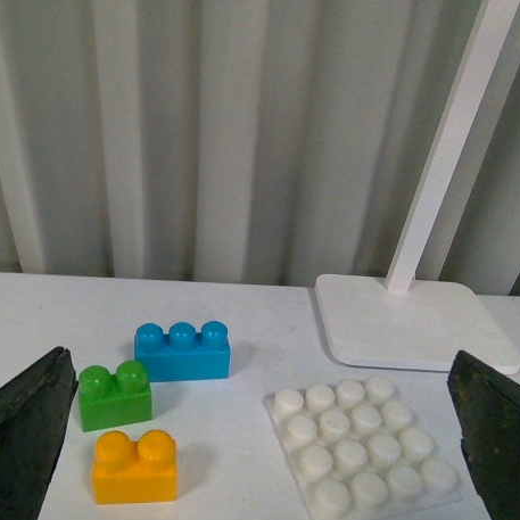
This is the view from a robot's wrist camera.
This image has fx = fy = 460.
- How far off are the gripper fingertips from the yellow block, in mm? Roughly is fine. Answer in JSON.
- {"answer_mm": 278}
